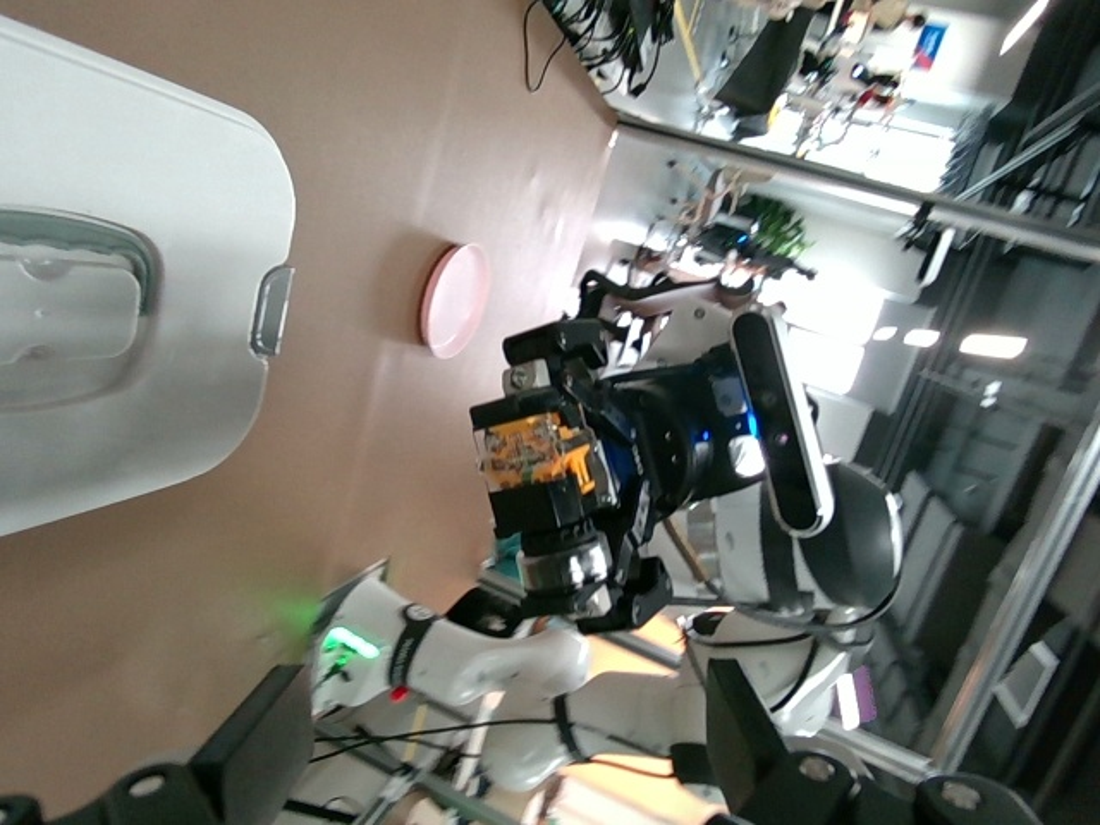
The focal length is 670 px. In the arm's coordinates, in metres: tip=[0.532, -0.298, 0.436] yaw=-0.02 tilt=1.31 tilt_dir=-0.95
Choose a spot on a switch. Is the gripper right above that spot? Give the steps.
Switch: at (537, 468)
Going straight down, the gripper lands: left of the image
Offset right in the image ~ 0.084 m
Offset up in the image ~ -0.058 m
Image right, in the arm's axes = (cos(yaw), sin(yaw)) = (cos(-0.02), sin(-0.02)) = (1.000, -0.020)
Image up, in the arm's axes = (-sin(yaw), cos(yaw)) = (0.020, 1.000)
Move = offset right * image right + offset up * image up = 0.084 * (1.000, -0.020) + (-0.058) * (0.020, 1.000) = (0.083, -0.060) m
New position = tip + move = (0.532, -0.298) + (0.083, -0.060) = (0.615, -0.358) m
Length of the move = sqrt(0.083**2 + (-0.060)**2) = 0.102 m
Lined up (within 0.02 m)? 0.102 >= 0.02, so no
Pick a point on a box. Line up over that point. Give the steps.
Box: at (138, 396)
Going straight down, the gripper lands: left of the image
Offset right in the image ~ 0.079 m
Offset up in the image ~ -0.143 m
Image right, in the arm's axes = (cos(yaw), sin(yaw)) = (cos(-0.02), sin(-0.02)) = (1.000, -0.020)
Image up, in the arm's axes = (-sin(yaw), cos(yaw)) = (0.020, 1.000)
Move = offset right * image right + offset up * image up = 0.079 * (1.000, -0.020) + (-0.143) * (0.020, 1.000) = (0.076, -0.145) m
New position = tip + move = (0.532, -0.298) + (0.076, -0.145) = (0.608, -0.443) m
Length of the move = sqrt(0.076**2 + (-0.145)**2) = 0.164 m
Lined up already (within 0.02 m)? 0.164 >= 0.02, so no
